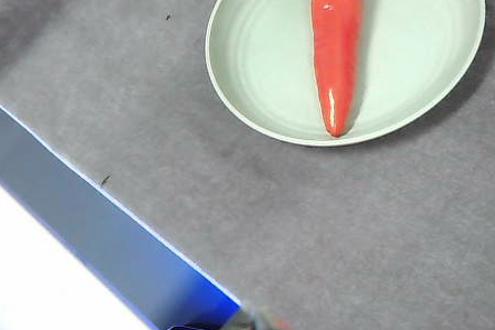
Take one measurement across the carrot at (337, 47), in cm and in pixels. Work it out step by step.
True size ≈ 3.1 cm
Edge pixels: (314, 47), (357, 47)
Size in the image = 357 - 314 = 43 px
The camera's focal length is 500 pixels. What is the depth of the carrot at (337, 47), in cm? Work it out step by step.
Depth = focal length · true size / size in the image = 500 · 3.1 / 43 = 36.0 cm
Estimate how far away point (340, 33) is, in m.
0.349
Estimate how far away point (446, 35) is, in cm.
35.6
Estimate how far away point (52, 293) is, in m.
0.369
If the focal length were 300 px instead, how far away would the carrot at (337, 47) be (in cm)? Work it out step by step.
Depth = focal length · true size / size in the image = 300 · 3.1 / 43 = 21.6 cm
